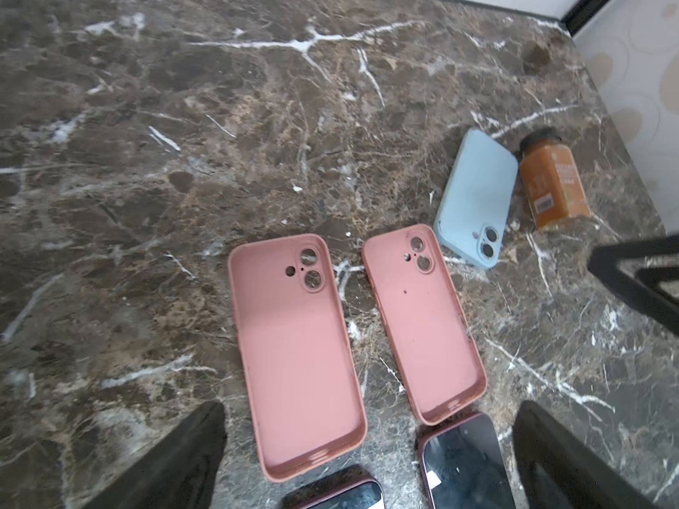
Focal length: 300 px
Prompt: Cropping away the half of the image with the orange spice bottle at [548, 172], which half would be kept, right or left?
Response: left

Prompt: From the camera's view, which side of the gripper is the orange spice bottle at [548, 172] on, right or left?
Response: right

